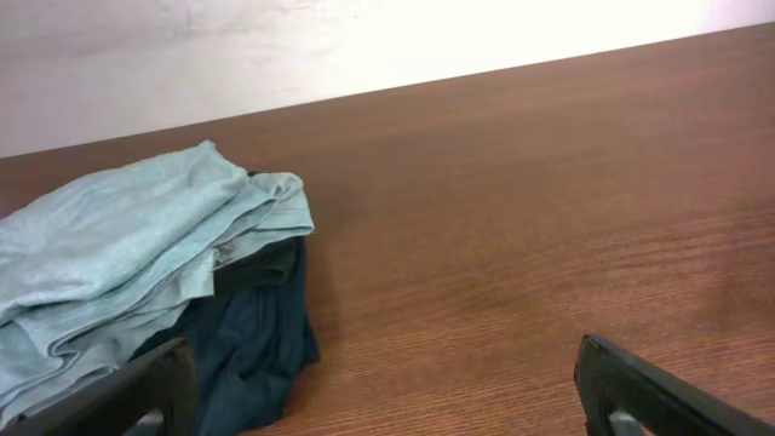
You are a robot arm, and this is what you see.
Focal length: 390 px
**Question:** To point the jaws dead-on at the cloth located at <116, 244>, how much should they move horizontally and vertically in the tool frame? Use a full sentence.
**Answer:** To center the cloth located at <116, 244> on the tool axis, the gripper moves 0.156 meters to the left and 0.040 meters down.

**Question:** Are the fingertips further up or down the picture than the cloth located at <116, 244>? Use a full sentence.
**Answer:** The fingertips are further down in the picture.

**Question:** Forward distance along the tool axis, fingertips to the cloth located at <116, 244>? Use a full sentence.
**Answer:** The approach depth from the fingertips to the cloth located at <116, 244> is about 0.124 meters.

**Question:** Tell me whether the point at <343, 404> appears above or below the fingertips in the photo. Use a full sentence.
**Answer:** In the photo, the point at <343, 404> is below the fingertips.

